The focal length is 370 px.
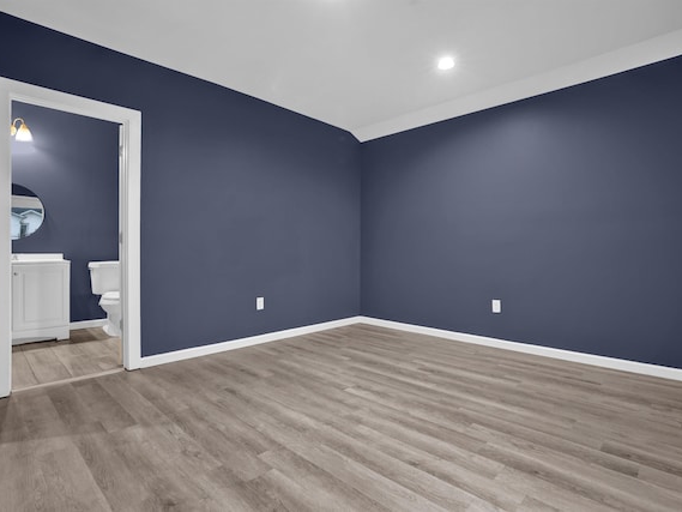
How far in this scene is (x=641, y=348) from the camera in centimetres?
278

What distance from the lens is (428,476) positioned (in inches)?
60.2

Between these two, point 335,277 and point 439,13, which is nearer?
point 439,13

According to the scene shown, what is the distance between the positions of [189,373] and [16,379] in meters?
1.21

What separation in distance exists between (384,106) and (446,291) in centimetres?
212

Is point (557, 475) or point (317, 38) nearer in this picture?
point (557, 475)

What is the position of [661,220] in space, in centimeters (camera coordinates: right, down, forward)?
(240, -27, 271)

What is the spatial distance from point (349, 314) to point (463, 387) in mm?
2370

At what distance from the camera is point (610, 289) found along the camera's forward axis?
2931 millimetres

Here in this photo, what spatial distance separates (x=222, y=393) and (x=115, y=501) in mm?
1040

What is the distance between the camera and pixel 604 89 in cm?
296

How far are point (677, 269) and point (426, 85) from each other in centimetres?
252

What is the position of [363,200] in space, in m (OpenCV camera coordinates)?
(0.30, -0.72, 4.86)

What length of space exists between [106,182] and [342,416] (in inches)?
172

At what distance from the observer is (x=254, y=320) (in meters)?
3.76

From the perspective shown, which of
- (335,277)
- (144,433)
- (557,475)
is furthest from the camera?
(335,277)

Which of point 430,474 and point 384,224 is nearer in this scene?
point 430,474

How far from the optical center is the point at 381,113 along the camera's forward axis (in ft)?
13.8

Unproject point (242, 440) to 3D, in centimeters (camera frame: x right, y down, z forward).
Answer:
(-48, 91, 184)

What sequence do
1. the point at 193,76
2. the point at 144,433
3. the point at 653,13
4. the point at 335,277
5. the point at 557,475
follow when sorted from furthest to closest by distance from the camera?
the point at 335,277 > the point at 193,76 > the point at 653,13 > the point at 144,433 > the point at 557,475

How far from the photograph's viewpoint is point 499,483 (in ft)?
4.84

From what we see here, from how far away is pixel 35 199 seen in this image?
4.25m

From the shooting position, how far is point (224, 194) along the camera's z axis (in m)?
3.53
